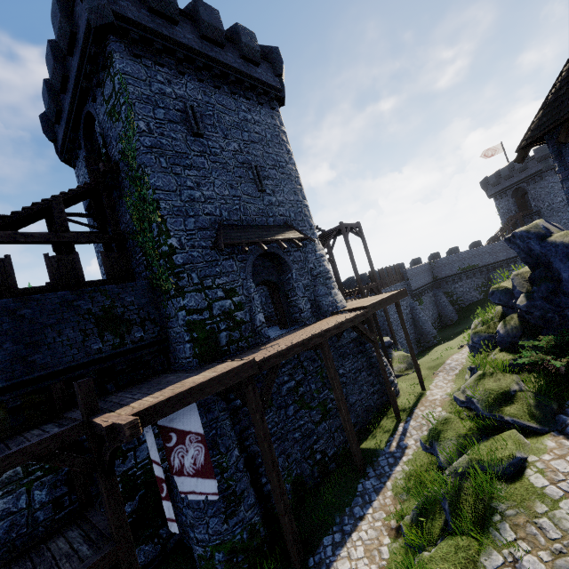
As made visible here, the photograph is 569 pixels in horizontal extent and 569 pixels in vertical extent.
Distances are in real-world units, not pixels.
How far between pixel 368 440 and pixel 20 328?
47.1ft

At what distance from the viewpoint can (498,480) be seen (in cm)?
639

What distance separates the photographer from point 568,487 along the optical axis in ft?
18.6

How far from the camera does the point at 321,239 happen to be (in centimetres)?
2475

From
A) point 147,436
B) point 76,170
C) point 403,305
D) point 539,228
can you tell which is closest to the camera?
point 147,436

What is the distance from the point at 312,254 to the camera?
1677 centimetres

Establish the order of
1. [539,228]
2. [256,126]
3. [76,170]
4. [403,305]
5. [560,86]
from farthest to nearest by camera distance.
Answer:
[403,305], [76,170], [256,126], [539,228], [560,86]

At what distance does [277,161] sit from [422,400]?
15.7 m

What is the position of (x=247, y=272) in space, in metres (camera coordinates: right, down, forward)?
(-1.71, -0.56, 13.21)

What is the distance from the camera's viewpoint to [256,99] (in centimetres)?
1689

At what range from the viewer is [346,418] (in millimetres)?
11305

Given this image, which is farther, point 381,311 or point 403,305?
point 403,305

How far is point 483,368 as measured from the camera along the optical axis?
10625mm

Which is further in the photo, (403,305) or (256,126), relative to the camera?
(403,305)

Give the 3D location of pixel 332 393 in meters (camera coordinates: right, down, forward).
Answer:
(2.36, 5.41, 14.13)

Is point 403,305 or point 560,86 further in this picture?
point 403,305

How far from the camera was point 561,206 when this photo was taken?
36312 millimetres

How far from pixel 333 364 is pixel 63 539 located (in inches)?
382

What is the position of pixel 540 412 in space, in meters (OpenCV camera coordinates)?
(7.00, 3.50, 7.76)

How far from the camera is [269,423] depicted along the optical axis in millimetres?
11250

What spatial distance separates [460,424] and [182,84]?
1796cm

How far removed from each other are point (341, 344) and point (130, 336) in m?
10.4

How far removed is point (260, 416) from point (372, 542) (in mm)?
4790
